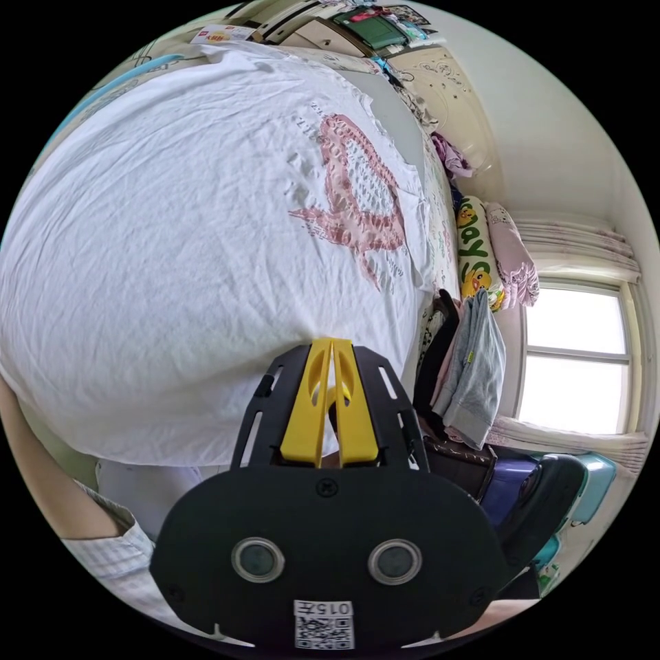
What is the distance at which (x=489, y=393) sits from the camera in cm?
48.4

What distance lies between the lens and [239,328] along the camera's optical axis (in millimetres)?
149

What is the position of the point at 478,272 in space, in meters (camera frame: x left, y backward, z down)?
(-1.115, -1.168, -0.484)

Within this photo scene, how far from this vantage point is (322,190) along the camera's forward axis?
0.205 metres

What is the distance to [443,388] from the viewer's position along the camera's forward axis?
494 millimetres

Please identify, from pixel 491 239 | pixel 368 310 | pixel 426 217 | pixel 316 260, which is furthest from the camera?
pixel 491 239

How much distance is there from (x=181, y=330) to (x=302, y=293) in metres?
0.119

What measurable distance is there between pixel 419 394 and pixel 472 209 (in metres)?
1.854

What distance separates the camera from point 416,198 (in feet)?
1.505

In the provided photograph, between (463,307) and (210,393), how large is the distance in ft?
2.683

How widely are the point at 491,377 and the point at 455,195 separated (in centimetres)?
195.0

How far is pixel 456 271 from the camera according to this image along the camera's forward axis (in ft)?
3.943

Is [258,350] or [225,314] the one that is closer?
[225,314]

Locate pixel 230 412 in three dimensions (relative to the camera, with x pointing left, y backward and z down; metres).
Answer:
(0.089, -0.149, 0.067)

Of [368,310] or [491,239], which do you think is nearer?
[368,310]

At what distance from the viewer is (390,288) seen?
0.337m

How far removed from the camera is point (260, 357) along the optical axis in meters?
0.165

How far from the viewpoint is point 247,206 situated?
0.142 metres

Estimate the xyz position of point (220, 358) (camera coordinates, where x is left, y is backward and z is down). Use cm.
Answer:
(8.9, -13.9, 1.8)

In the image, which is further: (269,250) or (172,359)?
(269,250)

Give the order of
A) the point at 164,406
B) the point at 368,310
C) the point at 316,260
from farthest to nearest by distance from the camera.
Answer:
the point at 368,310
the point at 316,260
the point at 164,406

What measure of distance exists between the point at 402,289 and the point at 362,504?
394mm

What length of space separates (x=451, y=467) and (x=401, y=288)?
1.189m
